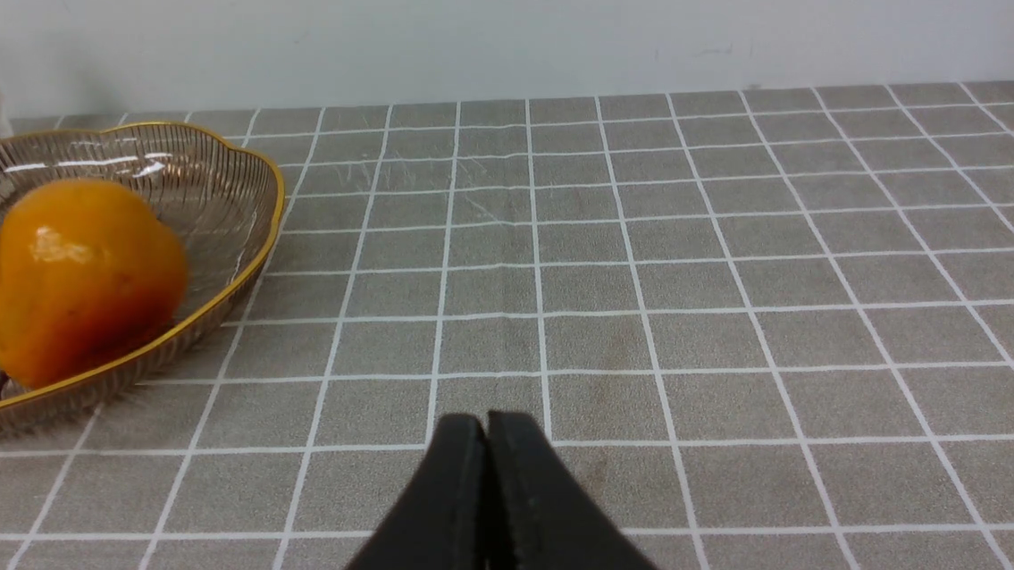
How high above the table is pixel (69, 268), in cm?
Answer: ~6.5 cm
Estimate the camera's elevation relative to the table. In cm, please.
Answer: ~25.9 cm
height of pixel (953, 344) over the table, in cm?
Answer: ~0.0 cm
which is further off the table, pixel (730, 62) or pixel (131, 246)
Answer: pixel (131, 246)
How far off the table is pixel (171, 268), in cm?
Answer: ~4.1 cm
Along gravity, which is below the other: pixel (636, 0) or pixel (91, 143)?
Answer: pixel (91, 143)
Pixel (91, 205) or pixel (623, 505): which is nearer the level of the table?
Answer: pixel (623, 505)
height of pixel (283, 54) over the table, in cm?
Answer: ~4.0 cm
